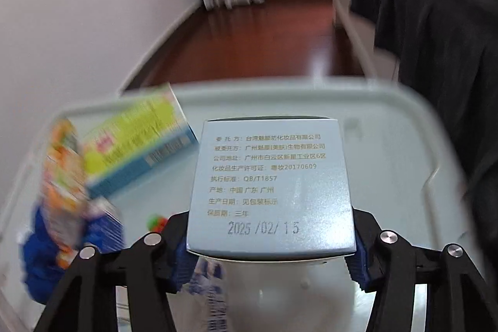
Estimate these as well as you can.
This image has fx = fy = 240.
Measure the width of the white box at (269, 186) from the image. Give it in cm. Something like 6.0 cm.
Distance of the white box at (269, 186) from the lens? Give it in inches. The camera is 3.3 in from the white box at (269, 186).
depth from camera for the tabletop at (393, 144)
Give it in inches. It's about 8.6 in away.
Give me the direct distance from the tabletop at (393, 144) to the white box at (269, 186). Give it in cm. Just about 18.1 cm.
